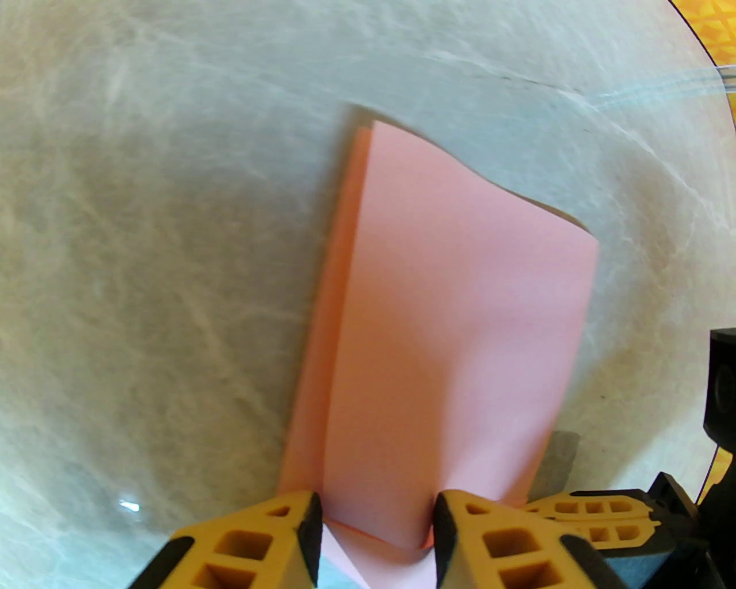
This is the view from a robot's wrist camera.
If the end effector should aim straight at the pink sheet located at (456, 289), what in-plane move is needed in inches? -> Right by 1.2 inches and up by 1.6 inches.
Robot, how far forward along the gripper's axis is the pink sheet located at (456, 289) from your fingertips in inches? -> ~1.2 inches.
